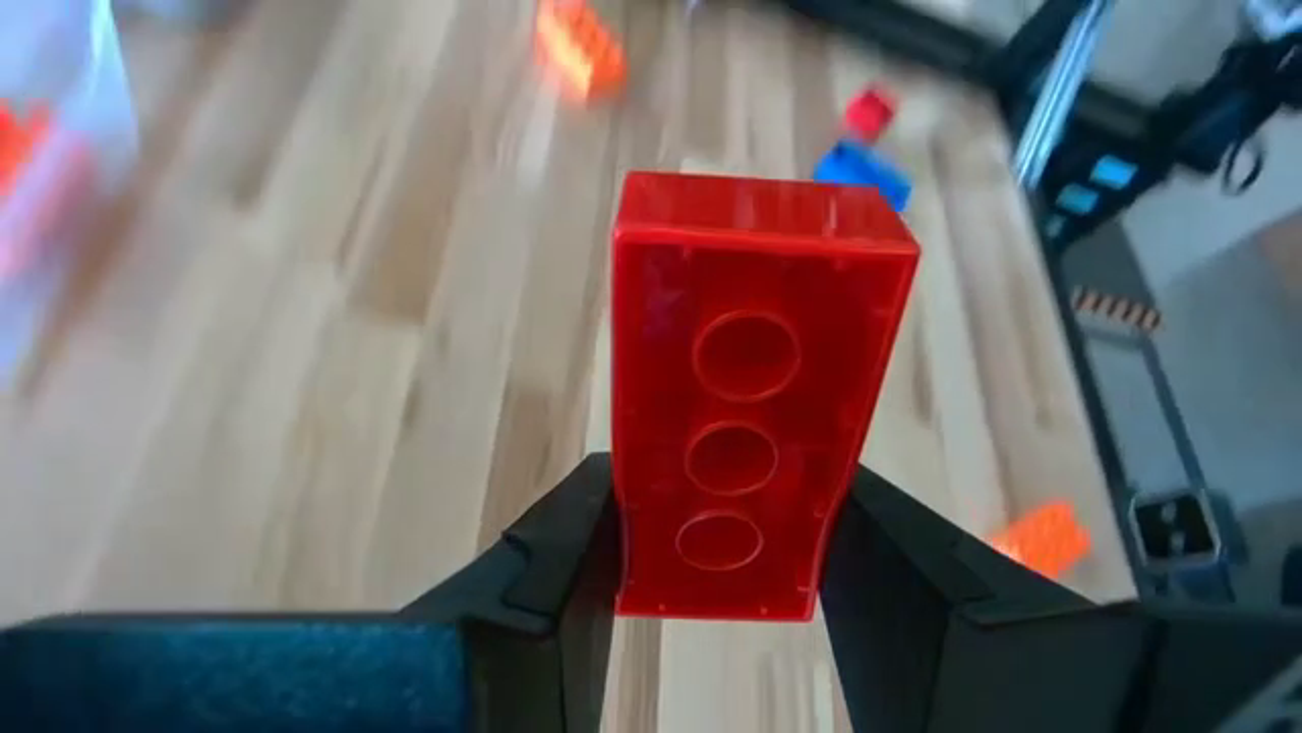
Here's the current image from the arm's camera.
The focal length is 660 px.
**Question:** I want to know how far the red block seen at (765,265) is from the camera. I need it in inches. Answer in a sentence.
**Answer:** From the viewpoint of this photo, the red block seen at (765,265) is 2.8 in away.

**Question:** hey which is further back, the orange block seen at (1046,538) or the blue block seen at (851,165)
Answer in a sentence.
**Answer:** Of the orange block seen at (1046,538) and the blue block seen at (851,165), the more distant from the viewpoint is the blue block.

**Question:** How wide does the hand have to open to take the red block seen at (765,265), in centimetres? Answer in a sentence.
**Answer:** The red block seen at (765,265) is roughly 3.2 cm across.

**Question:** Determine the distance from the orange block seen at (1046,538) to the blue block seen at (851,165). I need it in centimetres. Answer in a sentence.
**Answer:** A straight line from the orange block seen at (1046,538) to the blue block seen at (851,165) would be 27.4 cm long.

